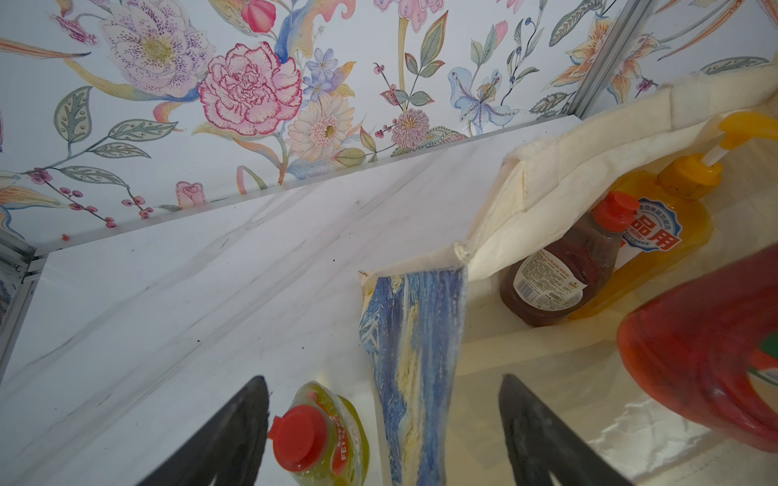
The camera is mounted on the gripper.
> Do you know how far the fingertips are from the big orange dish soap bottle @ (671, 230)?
295 mm.
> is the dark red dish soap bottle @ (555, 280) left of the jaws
No.
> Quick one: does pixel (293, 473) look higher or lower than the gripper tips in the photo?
Lower.
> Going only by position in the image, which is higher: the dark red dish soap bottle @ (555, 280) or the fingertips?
The dark red dish soap bottle @ (555, 280).
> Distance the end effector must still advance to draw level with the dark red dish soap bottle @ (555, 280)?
187 mm.
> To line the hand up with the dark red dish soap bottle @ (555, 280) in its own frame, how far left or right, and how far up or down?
189 mm right, then 89 mm down.
